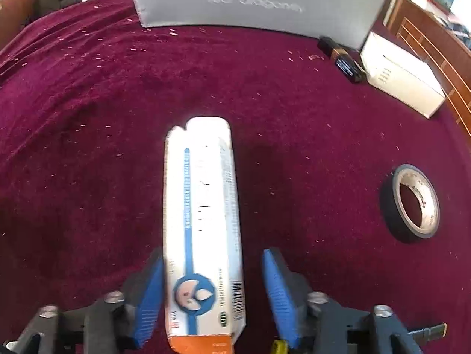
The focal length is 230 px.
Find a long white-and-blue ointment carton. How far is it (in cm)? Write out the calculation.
Pixel: (202, 234)
Edges: (162, 244), (240, 241)
Size in pixels = sqrt((240 - 162)^2 + (244 - 241)^2) = 78 px
True size ≈ 3.8 cm
Depth = focal length * true size / size in pixels = 230 * 3.8 / 78 = 11.2 cm
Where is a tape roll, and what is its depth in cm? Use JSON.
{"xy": [410, 207], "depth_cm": 13.4}
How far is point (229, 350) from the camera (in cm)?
8.8
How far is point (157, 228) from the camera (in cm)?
13.1
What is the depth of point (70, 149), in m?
0.155
